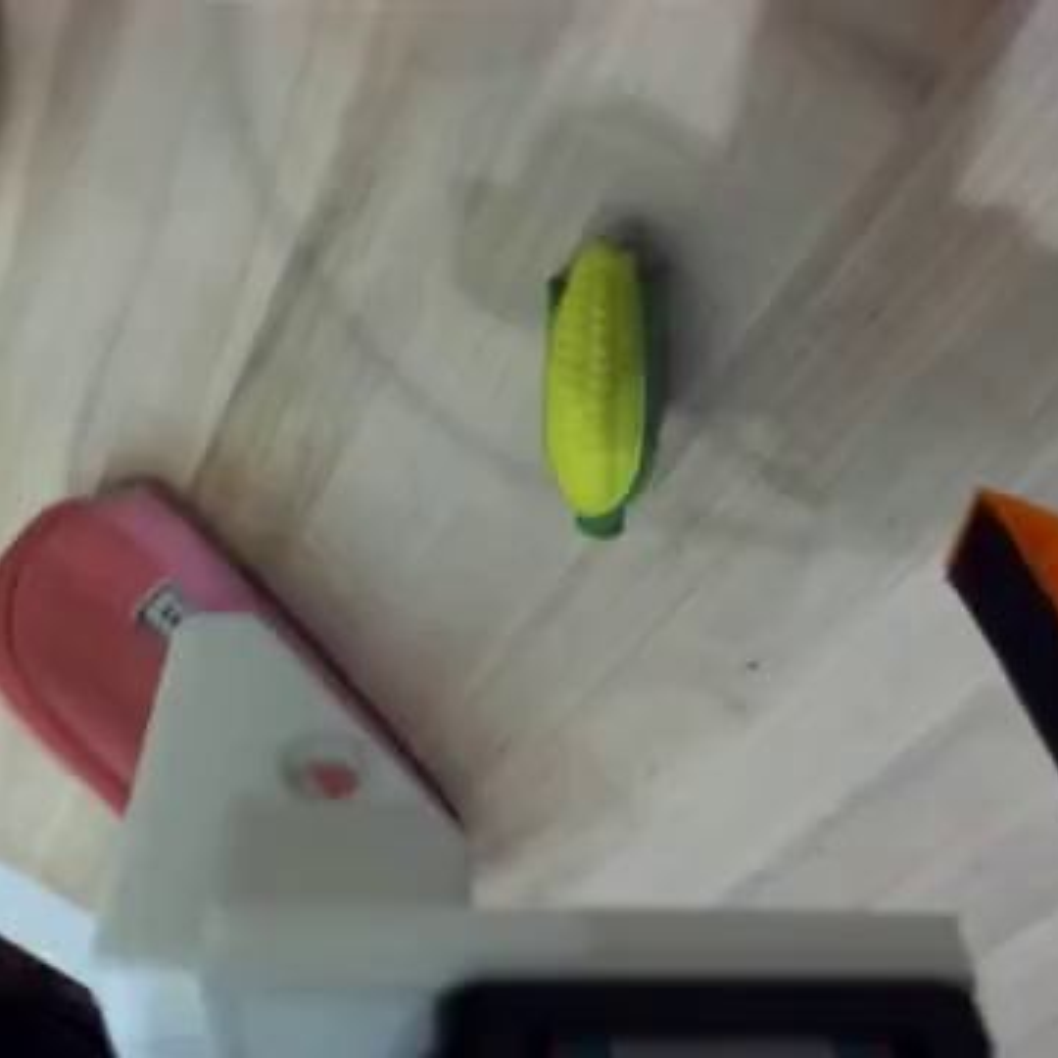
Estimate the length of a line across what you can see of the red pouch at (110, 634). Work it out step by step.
True size ≈ 9.5 cm
Edge pixels: (18, 719), (214, 541)
Size in pixels = √((214 − 18)² + (719 − 541)²) = 265 px
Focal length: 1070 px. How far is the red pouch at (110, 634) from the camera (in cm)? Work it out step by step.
Depth = focal length × true size ÷ size in pixels = 1070 × 9.5 ÷ 265 = 38.4 cm
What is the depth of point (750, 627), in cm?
37.2
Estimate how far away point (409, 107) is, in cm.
32.7
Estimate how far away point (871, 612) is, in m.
0.357
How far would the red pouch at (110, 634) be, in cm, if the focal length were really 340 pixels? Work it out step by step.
Depth = focal length × true size ÷ size in pixels = 340 × 9.5 ÷ 265 = 12.2 cm
